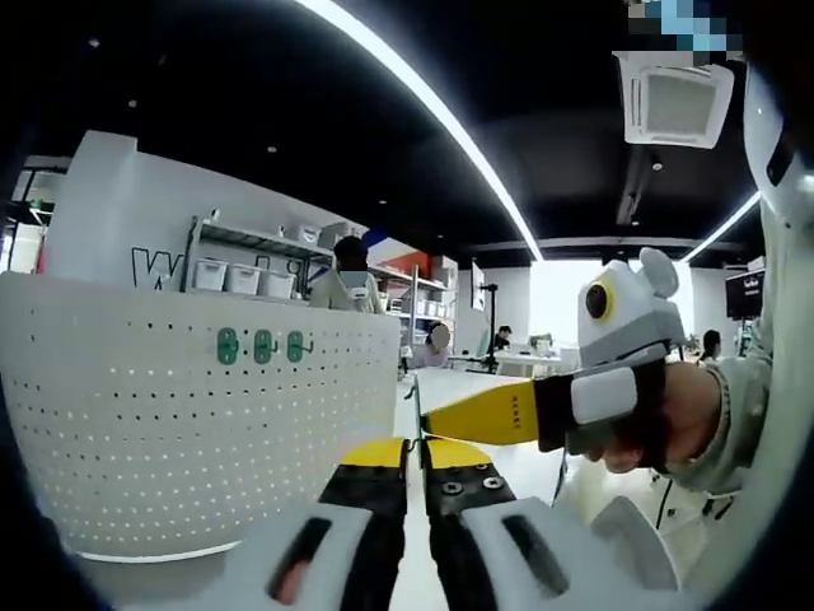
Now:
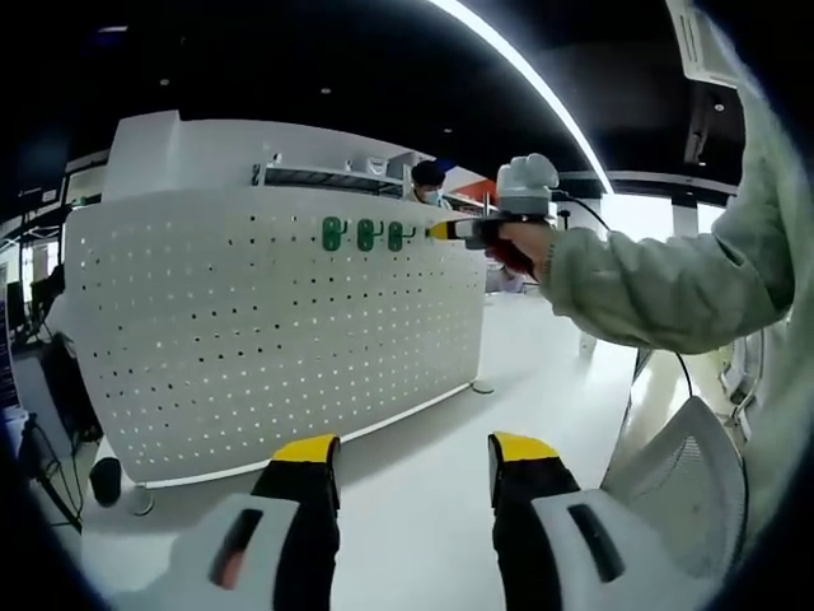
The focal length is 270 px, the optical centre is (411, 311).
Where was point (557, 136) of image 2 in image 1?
[489, 208]
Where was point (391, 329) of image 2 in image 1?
[292, 439]
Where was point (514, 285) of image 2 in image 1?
[439, 360]
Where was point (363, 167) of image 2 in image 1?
[295, 234]
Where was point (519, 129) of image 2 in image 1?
[452, 202]
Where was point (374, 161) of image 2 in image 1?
[307, 228]
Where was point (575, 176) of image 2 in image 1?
[504, 246]
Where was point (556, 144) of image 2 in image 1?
[488, 216]
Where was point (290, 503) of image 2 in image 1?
on the gripper
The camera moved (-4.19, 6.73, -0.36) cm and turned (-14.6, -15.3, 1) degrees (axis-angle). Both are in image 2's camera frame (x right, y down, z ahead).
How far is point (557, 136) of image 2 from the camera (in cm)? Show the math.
Same point in image 1: (489, 208)
Lens distortion: too large to triangulate
Estimated depth ≈ 287.6 cm
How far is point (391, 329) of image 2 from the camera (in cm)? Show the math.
Same point in image 1: (292, 439)
Lens distortion: too large to triangulate
Estimated depth ≈ 41.4 cm
